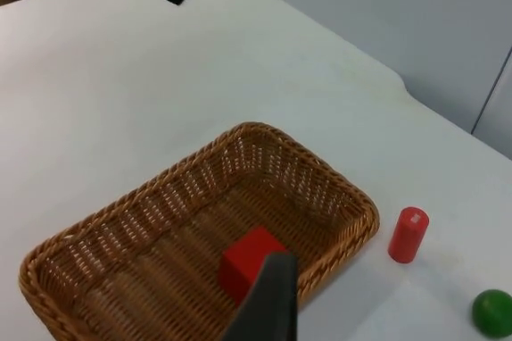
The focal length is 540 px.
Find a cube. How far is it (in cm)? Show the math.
Position in the image: (251, 261)
Opposite edges: (223, 289), (270, 233)
Size in pixels = √((270 − 223)² + (289 − 233)²) = 73 px
Actual size ≈ 6.9 cm
Depth = focal length × actual size ÷ size in pixels = 540 × 6.9 ÷ 73 = 51.0 cm
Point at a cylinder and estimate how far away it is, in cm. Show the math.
Position in the image: (408, 235)
Opposite edges: (394, 230), (422, 240)
Size in pixels = √((422 − 394)² + (240 − 230)²) = 30 px
Actual size ≈ 2.9 cm
Depth = focal length × actual size ÷ size in pixels = 540 × 2.9 ÷ 30 = 52.2 cm
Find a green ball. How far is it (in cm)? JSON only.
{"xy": [497, 312], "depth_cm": 51.2}
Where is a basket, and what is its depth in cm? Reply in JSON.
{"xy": [108, 225], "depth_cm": 50.6}
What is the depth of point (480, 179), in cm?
69.1
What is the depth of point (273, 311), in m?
0.09
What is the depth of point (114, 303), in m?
0.50
